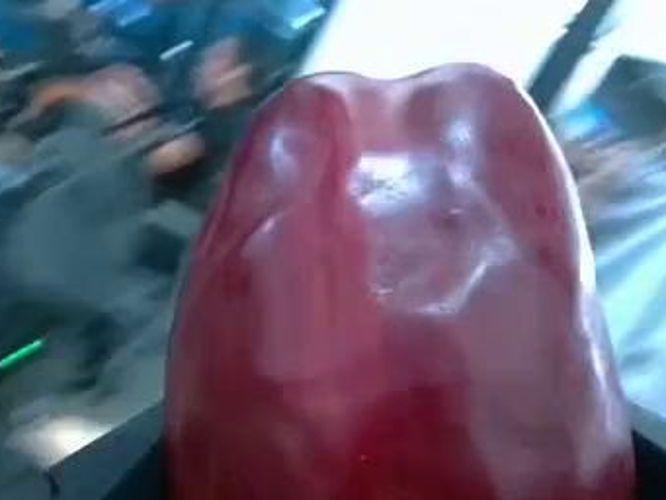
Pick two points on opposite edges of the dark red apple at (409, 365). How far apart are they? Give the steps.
Actual span ≈ 5.6 cm
Edge pixels: (167, 383), (609, 351)
Span in the image = √((609 − 167)² + (383 − 351)²) = 443 px
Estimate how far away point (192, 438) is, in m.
0.078
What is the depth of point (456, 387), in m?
0.070
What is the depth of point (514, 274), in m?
0.073
